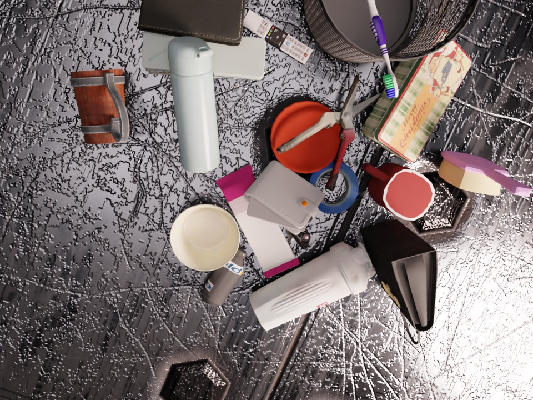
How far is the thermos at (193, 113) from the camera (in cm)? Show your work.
Edge pixels: (189, 36), (198, 173)
True span across the line of sight ≈ 21.6 cm
Span in the image = √((198 − 189)² + (173 − 36)²) = 137 px
Focal length ≈ 510 px
Distance = focal length × true span / span in the image = 510 × 21.6 / 137 = 80.4 cm
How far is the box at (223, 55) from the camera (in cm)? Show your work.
Edge pixels: (142, 50), (265, 59)
True span across the line of sight ≈ 20.1 cm
Span in the image = √((265 − 142)² + (59 − 50)²) = 123 px
Distance = focal length × true span / span in the image = 510 × 20.1 / 123 = 83.3 cm
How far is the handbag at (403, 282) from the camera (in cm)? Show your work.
Edge pixels: (382, 221), (429, 329)
True span across the line of sight ≈ 20.3 cm
Span in the image = √((429 − 382)² + (329 − 221)²) = 118 px
Distance = focal length × true span / span in the image = 510 × 20.3 / 118 = 87.7 cm
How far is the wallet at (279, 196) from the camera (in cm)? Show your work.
Edge pixels: (253, 182), (311, 221)
True span across the line of sight ≈ 11.6 cm
Span in the image = √((311 − 253)² + (221 − 182)²) = 70 px
Distance = focal length × true span / span in the image = 510 × 11.6 / 70 = 84.5 cm
